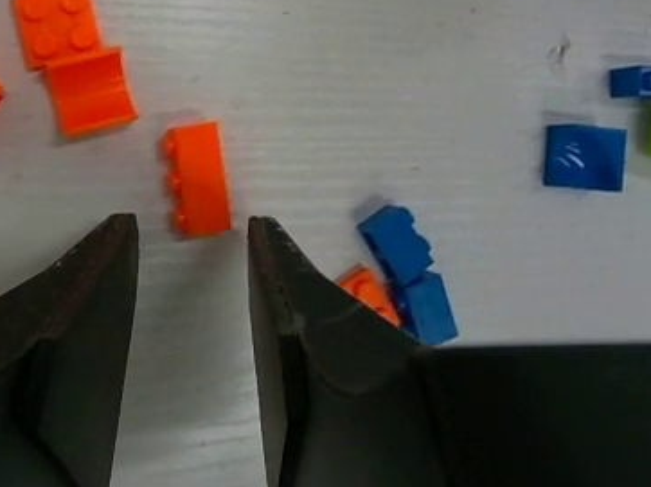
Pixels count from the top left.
To set a block down between the blue brick at [401, 252] and the blue lego at [581, 153] in the image, which side of the blue brick at [401, 252] should it go on, left or right? right
If the photo were rotated 180 degrees, which side of the blue lego at [581, 153] would the blue brick at [401, 252] be on, left or right? right
